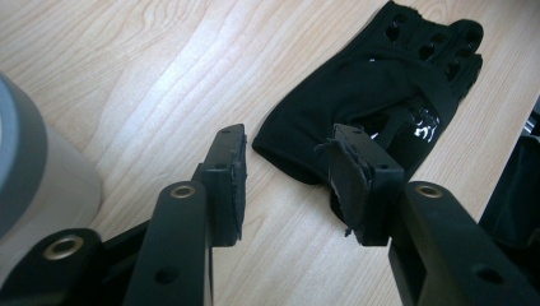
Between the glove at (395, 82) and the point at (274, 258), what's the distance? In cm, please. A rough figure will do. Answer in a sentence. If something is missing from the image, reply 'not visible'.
The distance is about 15 centimeters.
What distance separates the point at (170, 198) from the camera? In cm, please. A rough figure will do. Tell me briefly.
Looks like 7 centimeters.
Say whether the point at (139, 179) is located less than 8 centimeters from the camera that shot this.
No.
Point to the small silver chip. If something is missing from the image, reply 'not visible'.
not visible
